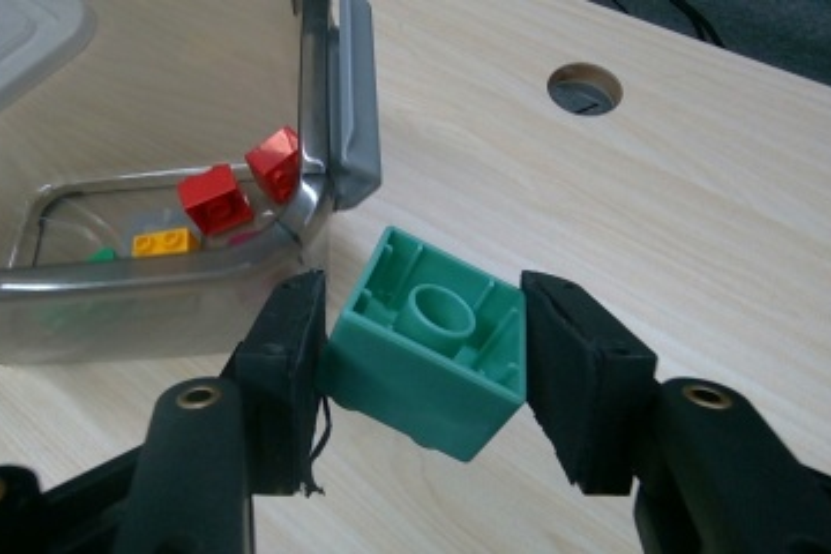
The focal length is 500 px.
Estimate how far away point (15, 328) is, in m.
0.21
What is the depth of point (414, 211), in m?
0.31
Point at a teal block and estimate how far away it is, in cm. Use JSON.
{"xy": [423, 363], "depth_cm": 8.3}
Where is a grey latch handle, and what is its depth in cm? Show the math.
Position in the image: (354, 141)
Endpoints: (331, 105), (375, 105)
Size in pixels = 375 - 331 = 44 px
Real size: about 1.6 cm
Depth = focal length * real size / size in pixels = 500 * 1.6 / 44 = 18.2 cm
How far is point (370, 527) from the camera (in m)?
0.23
